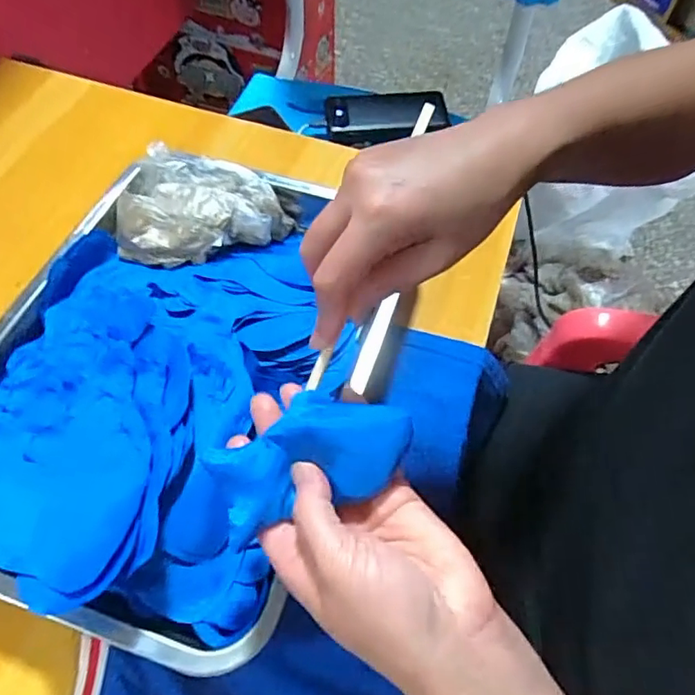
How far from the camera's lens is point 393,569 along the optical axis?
0.228 metres

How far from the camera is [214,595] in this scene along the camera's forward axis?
0.323 metres

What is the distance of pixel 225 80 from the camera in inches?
50.30

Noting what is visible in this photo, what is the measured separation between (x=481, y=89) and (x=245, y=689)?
6.848 feet

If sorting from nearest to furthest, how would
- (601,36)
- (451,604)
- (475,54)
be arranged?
(451,604) < (601,36) < (475,54)

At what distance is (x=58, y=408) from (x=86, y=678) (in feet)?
0.519

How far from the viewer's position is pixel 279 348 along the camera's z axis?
1.340ft

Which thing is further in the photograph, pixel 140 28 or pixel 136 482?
pixel 140 28

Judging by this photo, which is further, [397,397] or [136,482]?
[397,397]

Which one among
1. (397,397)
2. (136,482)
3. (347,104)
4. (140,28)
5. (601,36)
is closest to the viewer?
(136,482)

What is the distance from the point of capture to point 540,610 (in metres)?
0.324

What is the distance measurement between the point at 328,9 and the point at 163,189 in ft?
3.329

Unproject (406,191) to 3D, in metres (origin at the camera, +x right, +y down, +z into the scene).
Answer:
(0.026, -0.069, 0.240)

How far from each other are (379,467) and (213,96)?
1.307 meters

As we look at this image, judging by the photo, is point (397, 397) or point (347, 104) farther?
point (347, 104)

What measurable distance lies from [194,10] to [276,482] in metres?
1.279

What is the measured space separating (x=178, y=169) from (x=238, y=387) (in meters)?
0.244

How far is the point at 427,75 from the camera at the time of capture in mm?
1879

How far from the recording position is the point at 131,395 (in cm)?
35.1

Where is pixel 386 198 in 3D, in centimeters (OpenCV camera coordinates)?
(1.7, -6.6, 24.0)

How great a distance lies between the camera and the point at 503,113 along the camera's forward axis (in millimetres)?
284

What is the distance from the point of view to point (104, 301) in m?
0.398

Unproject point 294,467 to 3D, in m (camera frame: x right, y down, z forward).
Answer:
(-0.025, 0.057, 0.269)
